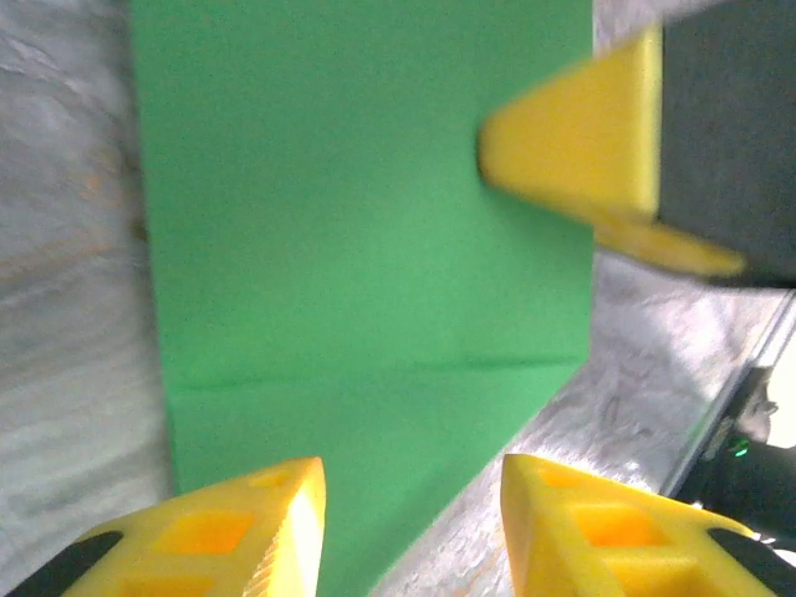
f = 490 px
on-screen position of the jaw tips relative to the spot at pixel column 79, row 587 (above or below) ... above
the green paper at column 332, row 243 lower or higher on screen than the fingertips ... higher
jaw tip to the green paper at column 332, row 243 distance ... 0.057m
